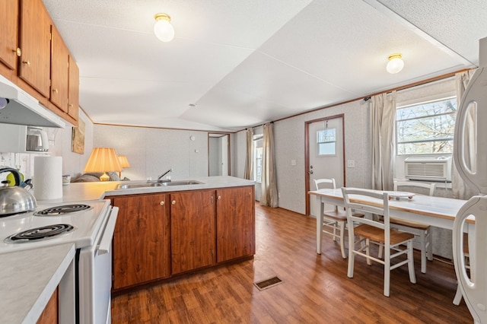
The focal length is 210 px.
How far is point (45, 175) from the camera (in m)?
1.41
